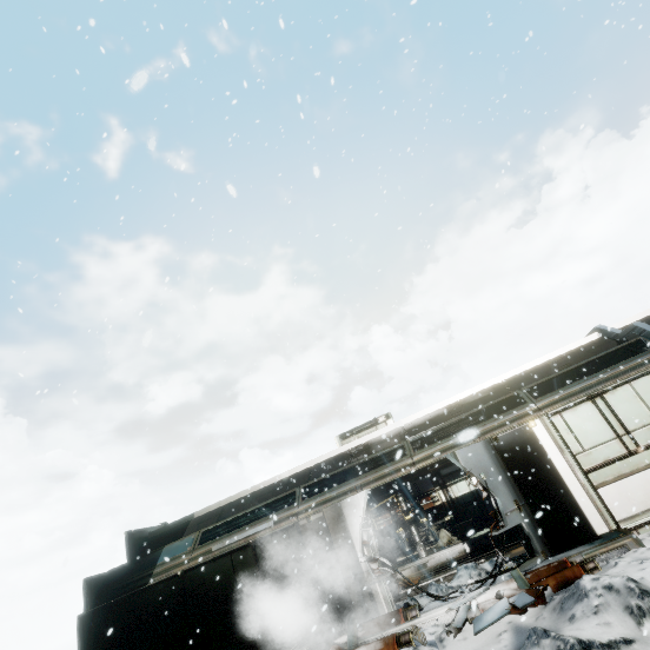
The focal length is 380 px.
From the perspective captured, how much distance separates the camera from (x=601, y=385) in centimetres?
943

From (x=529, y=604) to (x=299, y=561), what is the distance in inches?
218

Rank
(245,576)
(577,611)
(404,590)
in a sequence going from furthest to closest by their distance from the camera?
1. (404,590)
2. (245,576)
3. (577,611)

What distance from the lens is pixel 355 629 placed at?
8482mm

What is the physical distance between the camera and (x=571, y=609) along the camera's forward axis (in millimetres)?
5806

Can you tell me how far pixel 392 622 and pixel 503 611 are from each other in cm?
265

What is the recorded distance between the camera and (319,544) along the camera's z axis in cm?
1006

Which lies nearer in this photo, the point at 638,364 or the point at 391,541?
the point at 638,364

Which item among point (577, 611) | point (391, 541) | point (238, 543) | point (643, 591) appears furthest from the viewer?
point (391, 541)

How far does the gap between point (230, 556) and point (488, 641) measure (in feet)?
22.1

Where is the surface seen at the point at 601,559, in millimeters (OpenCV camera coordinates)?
(5550, 4723, 7421)

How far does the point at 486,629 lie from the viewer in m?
7.01

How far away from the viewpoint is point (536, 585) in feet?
23.1

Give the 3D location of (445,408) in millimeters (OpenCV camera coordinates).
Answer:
(4167, 2871, 12817)

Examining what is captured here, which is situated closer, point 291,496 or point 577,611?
point 577,611

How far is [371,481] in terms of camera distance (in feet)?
34.3

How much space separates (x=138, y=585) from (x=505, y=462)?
11.1m

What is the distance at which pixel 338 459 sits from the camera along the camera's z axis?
1303 centimetres

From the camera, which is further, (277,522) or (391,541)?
(391,541)

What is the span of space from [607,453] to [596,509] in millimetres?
1267

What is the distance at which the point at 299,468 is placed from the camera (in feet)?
45.5

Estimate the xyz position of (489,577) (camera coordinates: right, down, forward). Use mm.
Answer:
(3592, 5510, 8123)

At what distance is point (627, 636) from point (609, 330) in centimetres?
930
